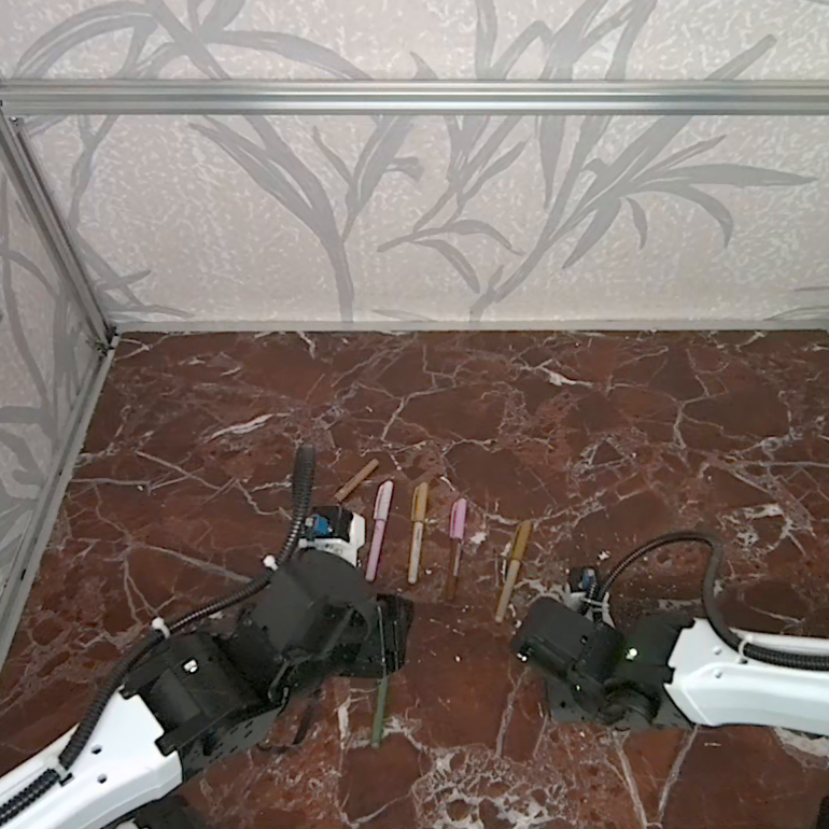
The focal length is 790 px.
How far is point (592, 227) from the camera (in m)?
1.150
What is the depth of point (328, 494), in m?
1.047
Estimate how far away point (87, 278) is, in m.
1.186
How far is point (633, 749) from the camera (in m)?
0.841
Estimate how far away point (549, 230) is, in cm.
115.2
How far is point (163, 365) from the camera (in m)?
1.194
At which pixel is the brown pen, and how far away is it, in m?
(367, 469), 1.068 m
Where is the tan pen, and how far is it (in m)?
(421, 492), 1.038 m
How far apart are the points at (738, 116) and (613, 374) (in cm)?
38.7
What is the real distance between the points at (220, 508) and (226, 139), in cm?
48.0
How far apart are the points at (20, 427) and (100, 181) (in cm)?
35.0
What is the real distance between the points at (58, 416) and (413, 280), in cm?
56.2
